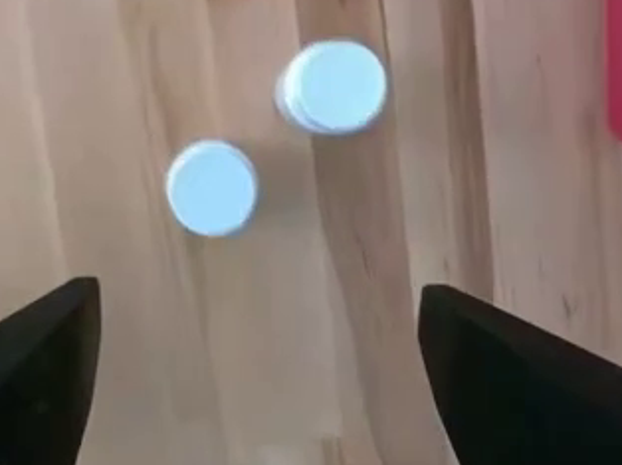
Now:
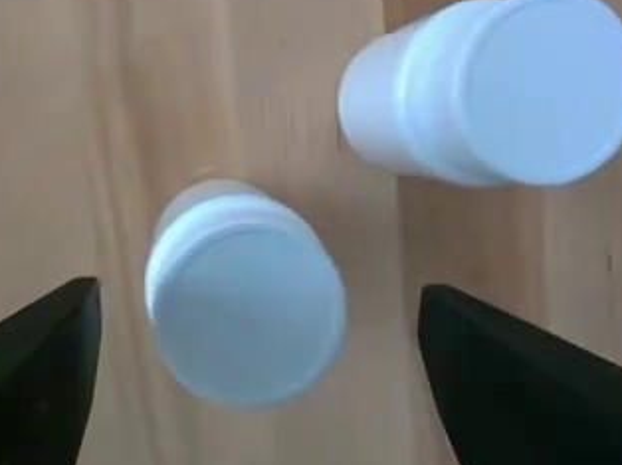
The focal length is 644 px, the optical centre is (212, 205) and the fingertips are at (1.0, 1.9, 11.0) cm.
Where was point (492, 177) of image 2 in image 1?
[327, 129]
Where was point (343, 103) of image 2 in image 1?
[276, 94]
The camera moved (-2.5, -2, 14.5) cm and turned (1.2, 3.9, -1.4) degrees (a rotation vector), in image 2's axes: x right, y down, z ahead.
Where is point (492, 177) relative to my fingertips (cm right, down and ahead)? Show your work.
In image 1: (327, 129)
Lens distortion: small
Without the rotation = (327, 129) rotated by (-1.2, -3.9, 1.4) degrees = (284, 146)
Shift in x = 284 − 492 = -208 px
Pixels from centre = 284 − 212 = 72 px
Depth = (focal length × move right − pixels from centre × move ahead) / shift = (644 × (-2.5) − 72 × 14.5) / (-208) = (-1610 − 1044) / (-208) = -2654 / (-208) = 12.8 cm
Right of the camera = (x − centre x) × depth / focal length = (492 − 212) × 12.8 / 644 = 5.6 cm
Down from the camera = (y − centre y) × depth / focal length = (177 − 205) × 12.8 / 644 = -0.6 cm
Offset = (right, down, depth) − fingertips = (5.6, -0.6, 12.8) − (1.0, 1.9, 11.0) = (4.6, -2.5, 1.8) cm
Is that point where the fingertips would close? no
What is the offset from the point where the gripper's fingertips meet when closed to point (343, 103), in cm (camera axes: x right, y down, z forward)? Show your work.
In image 1: (276, 94)
Lens distortion: small
Without the rotation = (276, 94) rotated by (-1.2, -3.9, 1.4) degrees = (234, 109)
Shift in x = 234 − 343 = -109 px
Pixels from centre = 234 − 212 = 22 px
Depth = (focal length × move right − pixels from centre × move ahead) / shift = (644 × (-2.5) − 22 × 14.5) / (-109) = (-1610 − 319) / (-109) = -1929 / (-109) = 17.7 cm
Right of the camera = (x − centre x) × depth / focal length = (343 − 212) × 17.7 / 644 = 3.6 cm
Down from the camera = (y − centre y) × depth / focal length = (103 − 205) × 17.7 / 644 = -2.8 cm
Offset = (right, down, depth) − fingertips = (3.6, -2.8, 17.7) − (1.0, 1.9, 11.0) = (2.6, -4.7, 6.7) cm
Is that point where the fingertips would close? no
